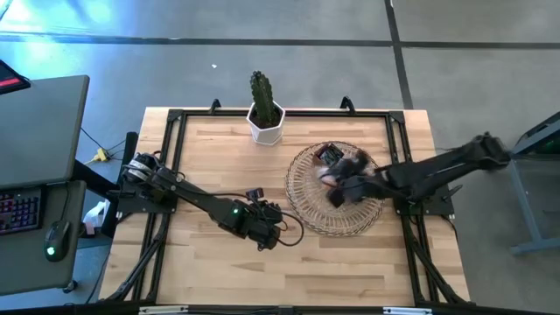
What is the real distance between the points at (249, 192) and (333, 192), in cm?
25.1
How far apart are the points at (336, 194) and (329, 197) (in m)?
0.022
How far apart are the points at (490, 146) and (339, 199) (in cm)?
40.4
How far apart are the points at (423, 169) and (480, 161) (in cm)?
12.9
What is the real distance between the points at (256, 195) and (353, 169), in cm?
29.5
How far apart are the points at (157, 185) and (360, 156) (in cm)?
57.1
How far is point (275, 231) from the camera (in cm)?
71.5
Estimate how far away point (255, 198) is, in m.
0.839
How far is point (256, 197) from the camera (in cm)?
83.8
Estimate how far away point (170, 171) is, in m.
0.649
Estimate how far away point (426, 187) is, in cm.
87.7
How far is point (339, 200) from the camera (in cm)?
81.6
